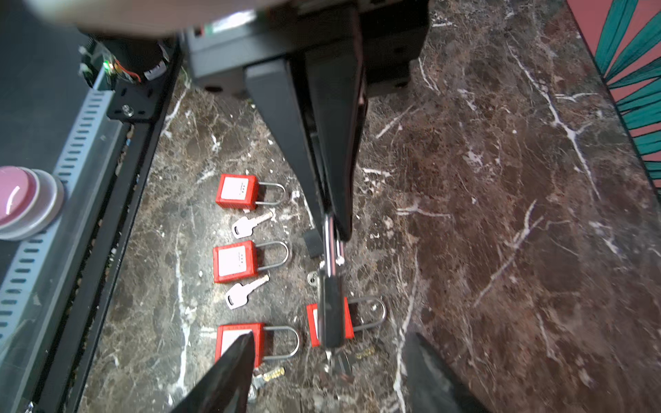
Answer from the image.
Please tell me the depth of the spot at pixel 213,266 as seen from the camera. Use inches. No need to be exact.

10 in

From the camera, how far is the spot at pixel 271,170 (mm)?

329 mm

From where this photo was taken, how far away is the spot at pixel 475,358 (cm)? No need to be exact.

26 cm

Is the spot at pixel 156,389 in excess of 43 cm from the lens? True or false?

false

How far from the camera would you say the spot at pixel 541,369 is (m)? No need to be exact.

0.25 m

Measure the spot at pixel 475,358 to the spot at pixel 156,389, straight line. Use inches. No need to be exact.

14 in

